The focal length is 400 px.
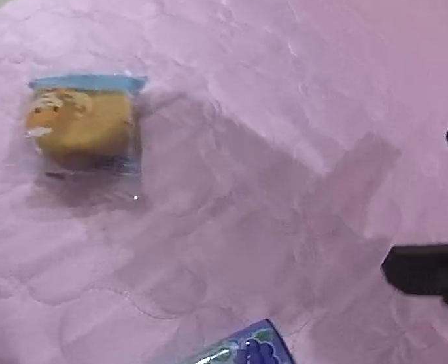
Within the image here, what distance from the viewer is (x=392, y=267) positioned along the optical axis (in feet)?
0.38

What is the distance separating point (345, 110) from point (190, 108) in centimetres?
9.3

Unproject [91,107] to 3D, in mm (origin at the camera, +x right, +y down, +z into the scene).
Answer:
(-63, -39, 188)

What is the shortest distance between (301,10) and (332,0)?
43 millimetres

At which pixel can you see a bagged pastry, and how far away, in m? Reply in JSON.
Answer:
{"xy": [85, 130], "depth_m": 0.180}

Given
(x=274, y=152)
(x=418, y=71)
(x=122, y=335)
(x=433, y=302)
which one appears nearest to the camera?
(x=122, y=335)

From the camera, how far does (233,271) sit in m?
0.17

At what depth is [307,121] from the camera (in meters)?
0.23

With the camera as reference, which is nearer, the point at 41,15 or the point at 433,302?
the point at 433,302

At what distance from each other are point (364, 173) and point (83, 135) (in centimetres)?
14.5

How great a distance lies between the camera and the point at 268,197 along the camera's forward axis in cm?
19.5

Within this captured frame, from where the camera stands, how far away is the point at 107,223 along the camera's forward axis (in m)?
0.18

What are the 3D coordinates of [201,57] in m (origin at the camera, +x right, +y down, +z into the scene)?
(-0.013, -0.081, 0.249)

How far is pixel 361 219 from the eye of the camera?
19.5 cm

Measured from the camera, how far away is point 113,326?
15.2 cm

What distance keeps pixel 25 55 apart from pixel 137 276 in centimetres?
18.1

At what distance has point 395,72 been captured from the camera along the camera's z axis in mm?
269

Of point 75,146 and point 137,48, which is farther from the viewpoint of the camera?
point 137,48
